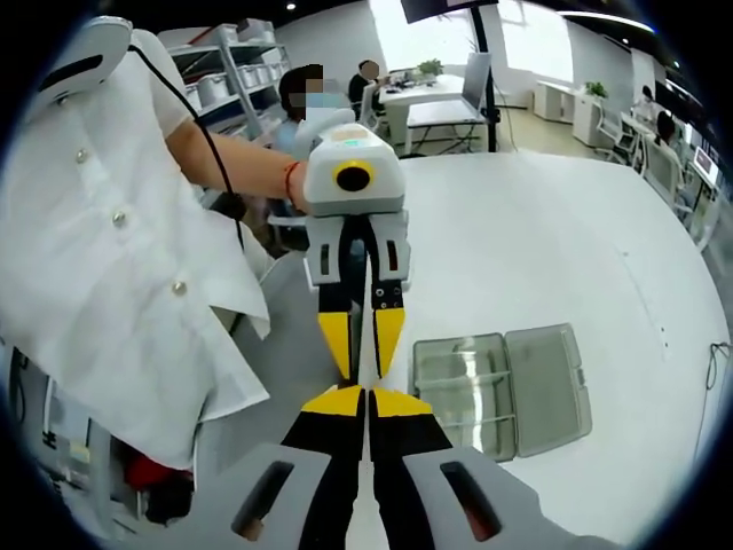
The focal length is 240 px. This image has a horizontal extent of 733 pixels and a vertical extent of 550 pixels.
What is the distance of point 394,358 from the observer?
0.328 metres

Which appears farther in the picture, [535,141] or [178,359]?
[535,141]

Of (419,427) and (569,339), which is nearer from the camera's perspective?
(419,427)

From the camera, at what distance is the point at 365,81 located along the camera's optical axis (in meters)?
2.359

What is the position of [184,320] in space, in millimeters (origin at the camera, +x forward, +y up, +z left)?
(157, -33, 151)

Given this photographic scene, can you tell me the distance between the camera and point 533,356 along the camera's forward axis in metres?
0.248

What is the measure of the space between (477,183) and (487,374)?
1.563 ft

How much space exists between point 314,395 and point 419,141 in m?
2.835

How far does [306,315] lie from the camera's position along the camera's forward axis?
12.51 inches

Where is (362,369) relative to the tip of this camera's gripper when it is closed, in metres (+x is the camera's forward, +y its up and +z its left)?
(0.202, -0.065, 0.011)

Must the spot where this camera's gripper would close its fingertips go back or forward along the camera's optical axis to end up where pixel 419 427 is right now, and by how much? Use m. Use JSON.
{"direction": "back", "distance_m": 0.054}

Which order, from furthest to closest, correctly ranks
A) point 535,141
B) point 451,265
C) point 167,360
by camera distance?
point 535,141, point 451,265, point 167,360

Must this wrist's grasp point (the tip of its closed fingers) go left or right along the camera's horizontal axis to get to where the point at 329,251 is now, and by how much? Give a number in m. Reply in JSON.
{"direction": "left", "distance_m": 0.033}

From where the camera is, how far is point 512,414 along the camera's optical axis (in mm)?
203

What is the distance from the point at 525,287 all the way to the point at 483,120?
616mm

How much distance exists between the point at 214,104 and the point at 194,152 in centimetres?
169.1

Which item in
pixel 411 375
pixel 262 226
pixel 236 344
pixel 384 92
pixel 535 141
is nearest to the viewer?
pixel 236 344

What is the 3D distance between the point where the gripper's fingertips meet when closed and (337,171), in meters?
0.136

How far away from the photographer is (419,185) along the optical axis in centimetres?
59.2

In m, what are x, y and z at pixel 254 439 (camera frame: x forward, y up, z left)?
(0.203, -0.175, 0.124)

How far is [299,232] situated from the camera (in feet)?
3.560

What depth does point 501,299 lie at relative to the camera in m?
0.339

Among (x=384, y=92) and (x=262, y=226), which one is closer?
(x=262, y=226)

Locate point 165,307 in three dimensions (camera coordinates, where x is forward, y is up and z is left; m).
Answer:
(0.144, -0.022, 0.162)

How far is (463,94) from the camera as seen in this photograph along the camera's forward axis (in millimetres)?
751

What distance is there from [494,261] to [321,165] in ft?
1.162

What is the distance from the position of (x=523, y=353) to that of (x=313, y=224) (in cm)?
28.9
